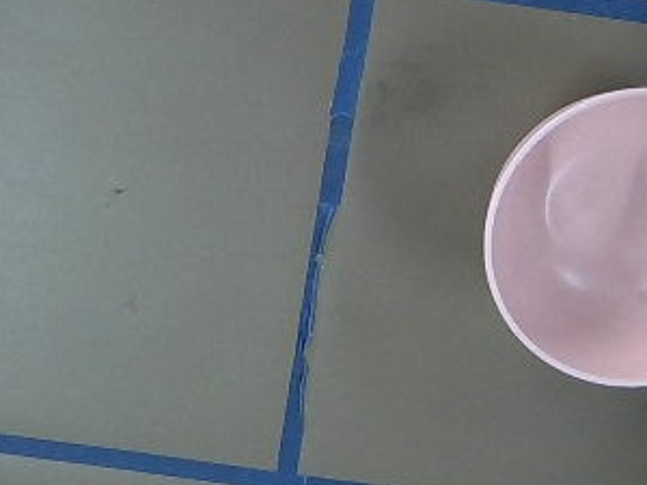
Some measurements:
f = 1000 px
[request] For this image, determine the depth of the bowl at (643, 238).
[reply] 44 centimetres
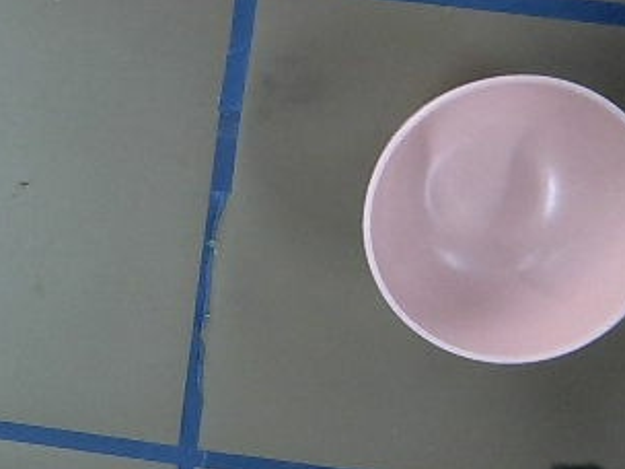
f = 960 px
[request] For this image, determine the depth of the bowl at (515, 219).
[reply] 45 centimetres
